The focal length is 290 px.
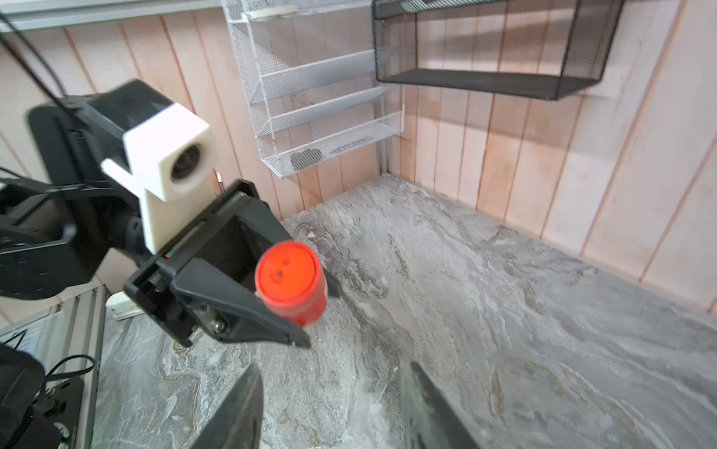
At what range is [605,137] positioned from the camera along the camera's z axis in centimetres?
46.0

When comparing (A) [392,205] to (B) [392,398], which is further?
(A) [392,205]

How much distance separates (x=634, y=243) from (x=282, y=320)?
564mm

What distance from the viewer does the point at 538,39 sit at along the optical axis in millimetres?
486

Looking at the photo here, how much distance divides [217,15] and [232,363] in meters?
0.572

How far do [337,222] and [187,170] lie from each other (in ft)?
1.757

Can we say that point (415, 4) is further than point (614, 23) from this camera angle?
Yes

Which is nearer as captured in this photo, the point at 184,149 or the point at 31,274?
the point at 184,149

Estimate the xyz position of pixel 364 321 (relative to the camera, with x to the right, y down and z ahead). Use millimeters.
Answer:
(7, 135, 449)

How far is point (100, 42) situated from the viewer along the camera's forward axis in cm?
44.3

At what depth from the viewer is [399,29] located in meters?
0.573

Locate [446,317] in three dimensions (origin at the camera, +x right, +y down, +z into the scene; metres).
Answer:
(0.126, 0.125, 0.440)

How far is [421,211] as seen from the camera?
26.49 inches

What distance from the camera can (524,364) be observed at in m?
0.378

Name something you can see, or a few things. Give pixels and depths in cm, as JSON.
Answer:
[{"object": "jar", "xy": [291, 281], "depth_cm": 13.5}]

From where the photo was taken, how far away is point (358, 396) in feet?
1.187

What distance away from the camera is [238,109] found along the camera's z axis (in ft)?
1.999

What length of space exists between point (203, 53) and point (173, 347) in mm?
495
